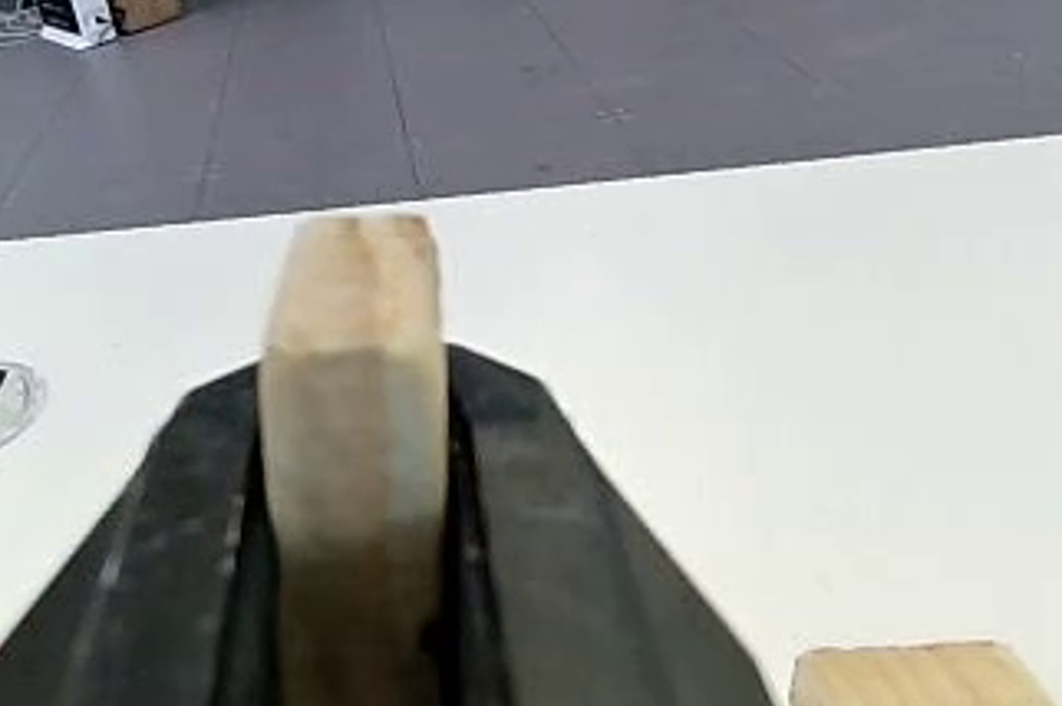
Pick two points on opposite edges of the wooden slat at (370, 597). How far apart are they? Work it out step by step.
Physical size ≈ 1.1 cm
Endpoints: (281, 597), (437, 597)
Size in pixels = 437 − 281 = 156 px
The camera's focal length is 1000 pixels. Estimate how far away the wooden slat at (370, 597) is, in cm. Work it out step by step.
Depth = focal length × physical size / size in pixels = 1000 × 1.1 / 156 = 7.1 cm
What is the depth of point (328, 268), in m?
0.077
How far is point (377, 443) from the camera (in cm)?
6.8
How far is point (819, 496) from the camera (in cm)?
26.4
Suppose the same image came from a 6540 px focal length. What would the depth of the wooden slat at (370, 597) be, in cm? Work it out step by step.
Depth = focal length × physical size / size in pixels = 6540 × 1.1 / 156 = 46.1 cm
